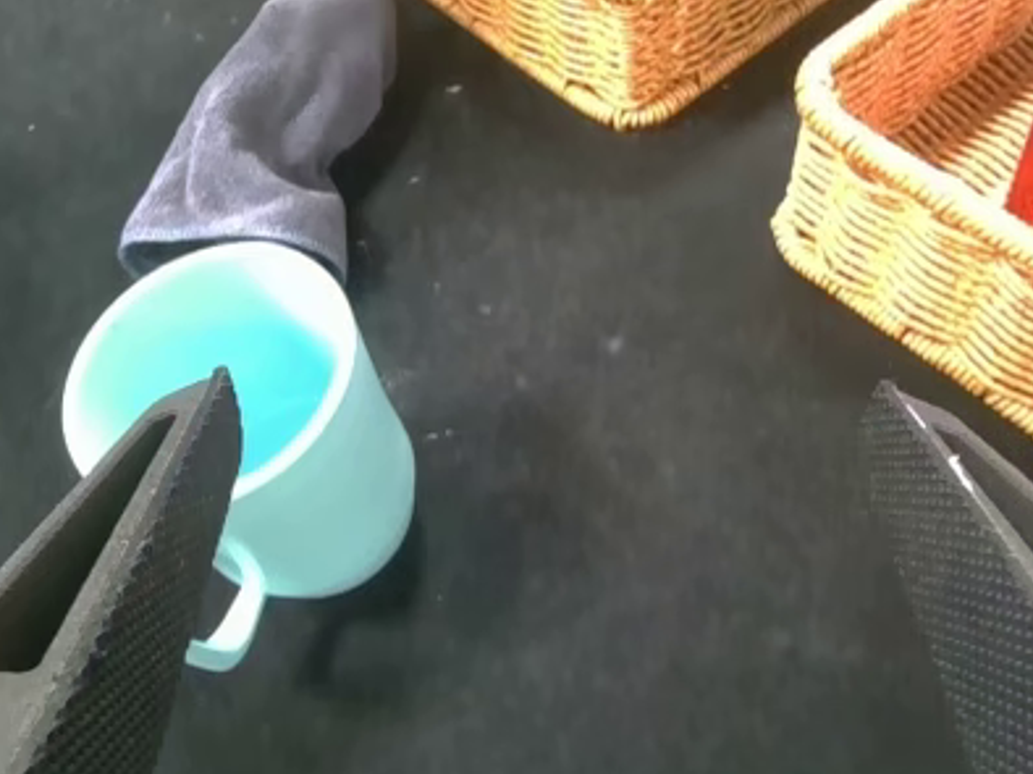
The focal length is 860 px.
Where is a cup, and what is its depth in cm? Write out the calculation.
Location: (242, 308)
Edge pixels: (149, 273), (332, 595)
Size in the image = sqrt((332 - 149)^2 + (595 - 273)^2) = 370 px
Physical size ≈ 10.9 cm
Depth = focal length * physical size / size in the image = 860 * 10.9 / 370 = 25.3 cm
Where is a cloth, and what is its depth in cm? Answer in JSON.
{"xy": [284, 111], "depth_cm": 34.1}
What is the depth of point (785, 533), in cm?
26.5
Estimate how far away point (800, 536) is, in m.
0.263
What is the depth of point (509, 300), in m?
0.327
